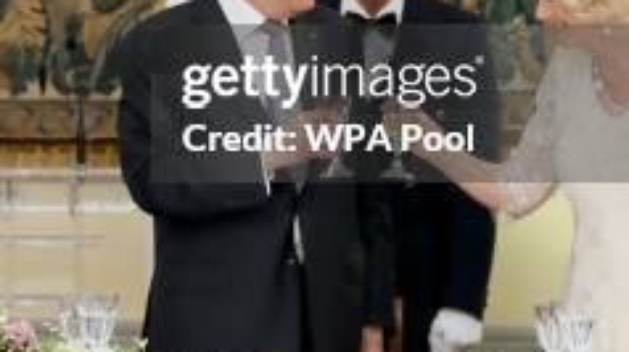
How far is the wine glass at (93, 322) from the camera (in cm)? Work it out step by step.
Opposite edges: (94, 295), (94, 349)
Actual size ≈ 9.4 cm
Apparent size = 349 − 295 = 54 px
Focal length ≈ 2860 px
Distance = focal length × actual size / apparent size = 2860 × 9.4 / 54 = 497.9 cm
